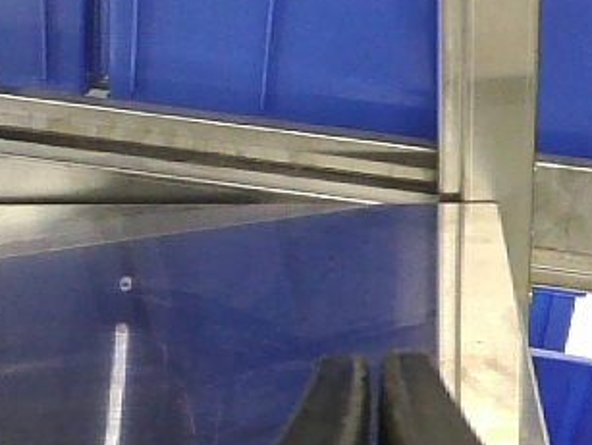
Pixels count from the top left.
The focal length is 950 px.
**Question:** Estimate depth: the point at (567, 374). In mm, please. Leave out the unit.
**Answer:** 1231

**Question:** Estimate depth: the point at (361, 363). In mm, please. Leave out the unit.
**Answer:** 121

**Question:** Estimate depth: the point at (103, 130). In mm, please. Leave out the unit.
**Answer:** 695

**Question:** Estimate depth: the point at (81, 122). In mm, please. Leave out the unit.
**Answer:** 694

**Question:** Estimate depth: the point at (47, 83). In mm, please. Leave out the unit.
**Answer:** 782

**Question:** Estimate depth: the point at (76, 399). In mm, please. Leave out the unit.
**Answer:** 443

